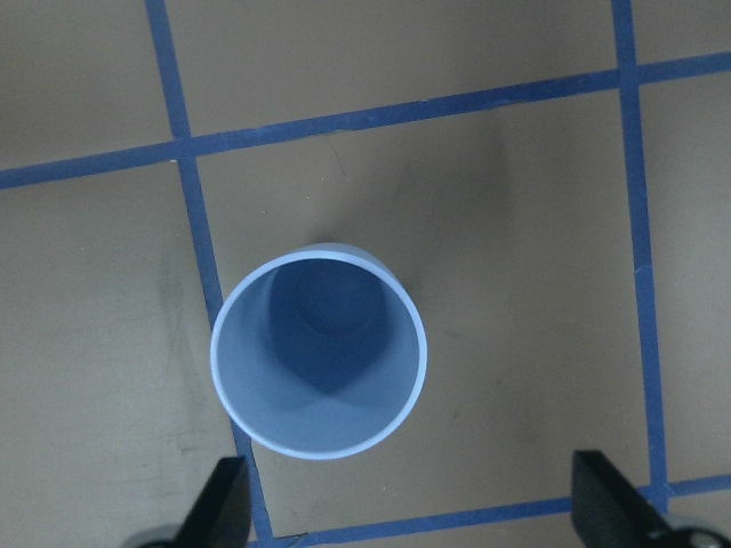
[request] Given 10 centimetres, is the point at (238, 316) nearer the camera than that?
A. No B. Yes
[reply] A. No
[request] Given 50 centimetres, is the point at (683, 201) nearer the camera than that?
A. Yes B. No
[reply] A. Yes
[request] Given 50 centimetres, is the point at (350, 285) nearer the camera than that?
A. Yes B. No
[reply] A. Yes
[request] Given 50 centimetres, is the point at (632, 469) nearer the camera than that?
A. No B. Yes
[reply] B. Yes
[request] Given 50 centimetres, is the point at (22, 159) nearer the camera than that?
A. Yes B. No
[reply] A. Yes
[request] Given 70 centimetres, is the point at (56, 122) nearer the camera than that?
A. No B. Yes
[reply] B. Yes
